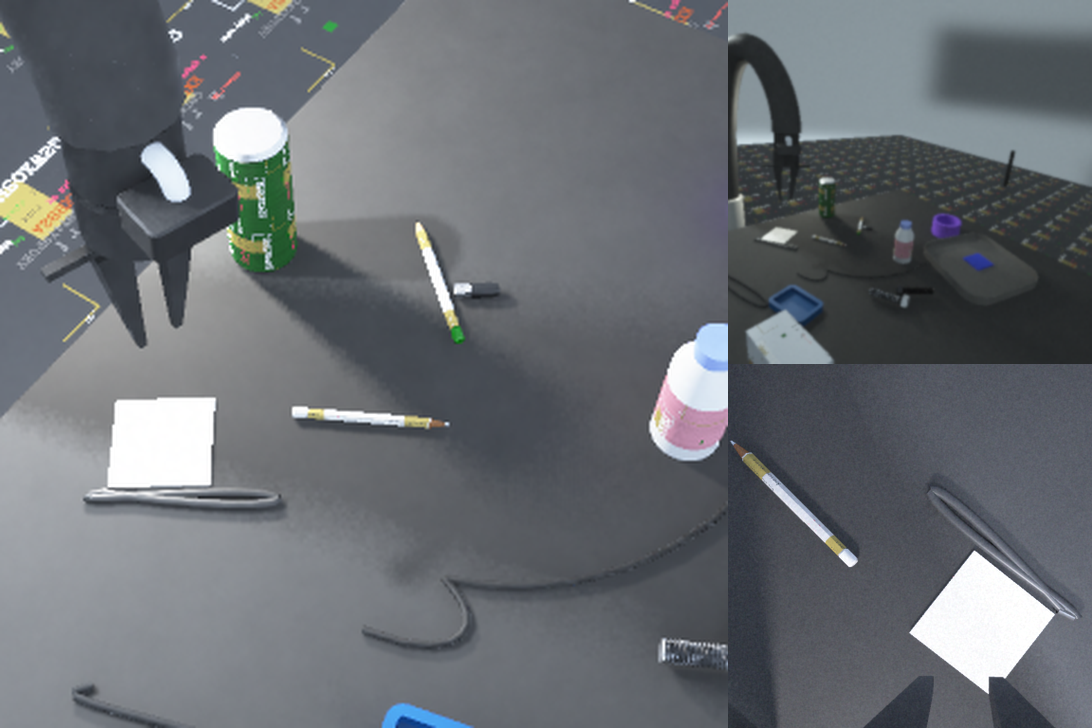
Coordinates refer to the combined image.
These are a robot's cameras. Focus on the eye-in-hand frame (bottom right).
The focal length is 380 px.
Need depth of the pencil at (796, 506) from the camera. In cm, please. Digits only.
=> 26.2
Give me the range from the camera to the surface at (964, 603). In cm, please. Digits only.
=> 25.4
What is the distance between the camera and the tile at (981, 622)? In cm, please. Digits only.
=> 25.3
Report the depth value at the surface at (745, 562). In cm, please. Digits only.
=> 27.1
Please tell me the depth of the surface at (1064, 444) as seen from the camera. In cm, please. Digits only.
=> 25.5
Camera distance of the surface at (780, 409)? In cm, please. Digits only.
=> 27.4
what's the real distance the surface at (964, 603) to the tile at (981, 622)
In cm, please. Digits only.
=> 1.8
